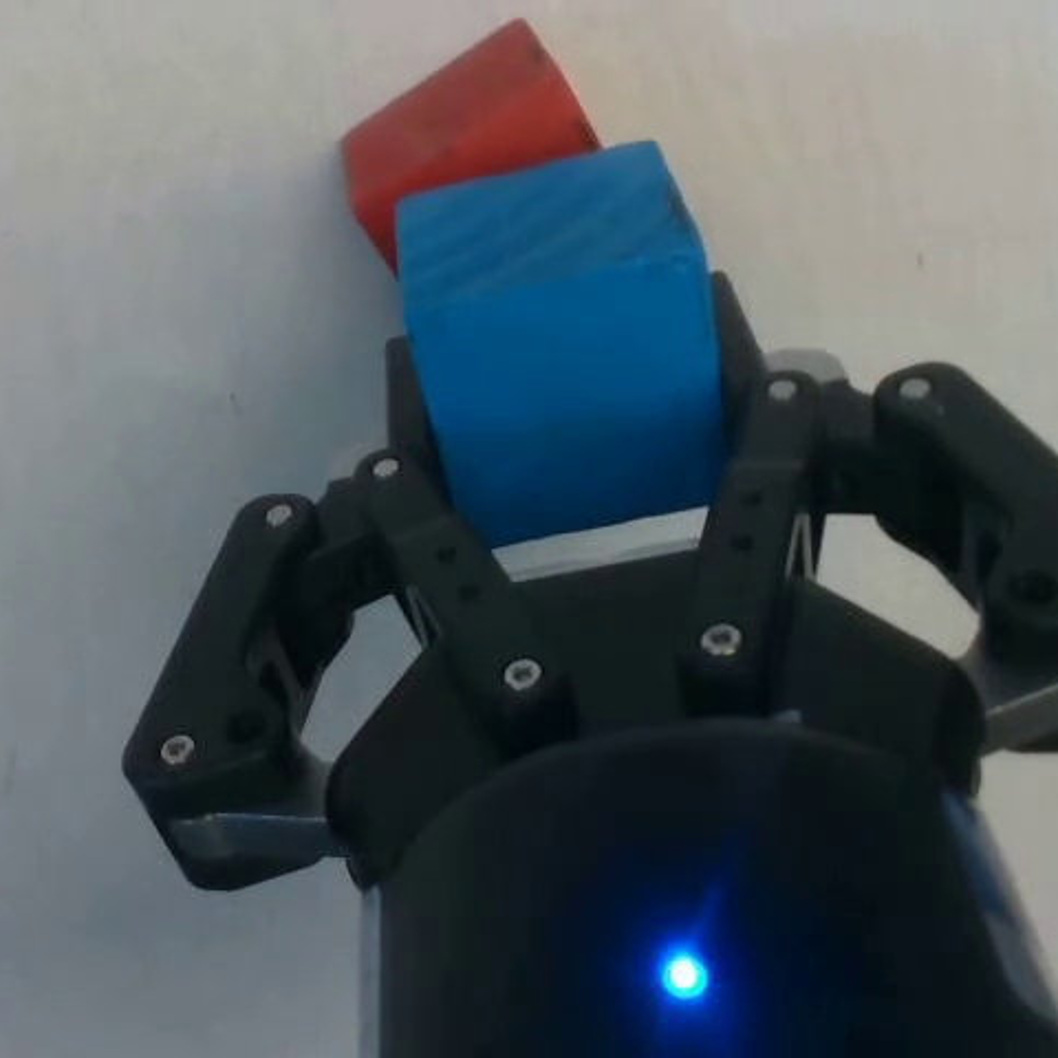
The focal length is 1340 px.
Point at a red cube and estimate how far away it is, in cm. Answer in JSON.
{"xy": [499, 111], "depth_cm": 26.1}
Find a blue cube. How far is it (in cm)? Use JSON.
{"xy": [527, 391], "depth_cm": 19.8}
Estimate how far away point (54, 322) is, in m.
0.330
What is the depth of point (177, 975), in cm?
46.3
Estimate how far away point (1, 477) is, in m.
0.352
